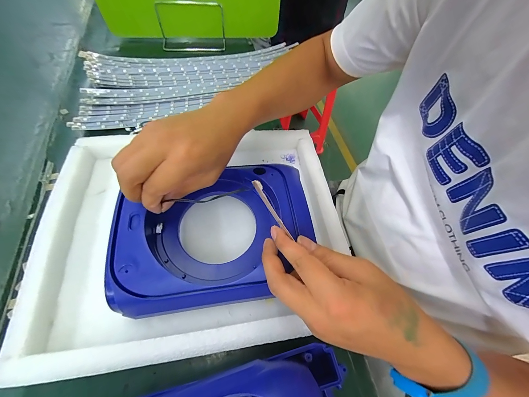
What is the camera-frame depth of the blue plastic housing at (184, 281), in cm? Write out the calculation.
Opposite edges: (105, 261), (313, 229)
Actual span parallel to the image plane: about 24.5 cm
Span in pixels = sqrt((313 - 105)^2 + (261 - 229)^2) = 210 px
Focal length: about 220 px
Depth = focal length * actual span / span in pixels = 220 * 24.5 / 210 = 25.7 cm
